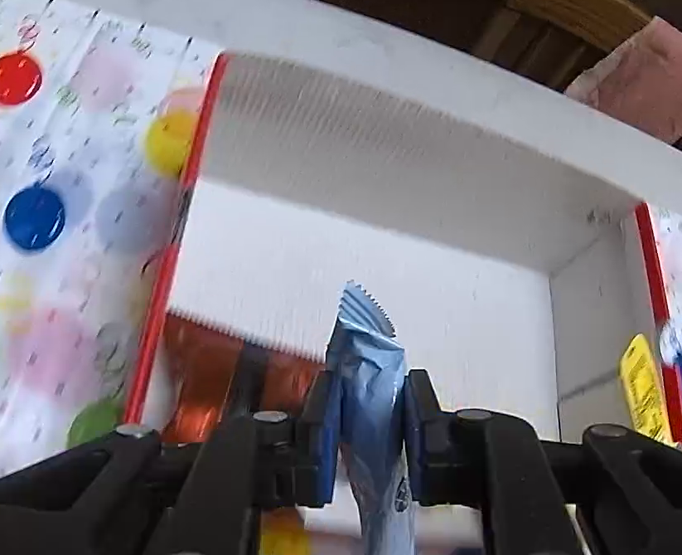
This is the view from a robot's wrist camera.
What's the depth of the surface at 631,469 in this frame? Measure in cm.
Roughly 8.2 cm from the viewpoint.
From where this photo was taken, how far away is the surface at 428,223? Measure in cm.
The camera is 41.3 cm from the surface at 428,223.
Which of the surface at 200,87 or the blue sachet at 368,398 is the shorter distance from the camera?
It looks like the blue sachet at 368,398 is nearer.
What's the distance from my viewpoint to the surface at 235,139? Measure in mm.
About 352 mm from the camera.
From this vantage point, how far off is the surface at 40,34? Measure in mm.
The camera is 385 mm from the surface at 40,34.
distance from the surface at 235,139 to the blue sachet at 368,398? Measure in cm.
Estimated: 24.5 cm.
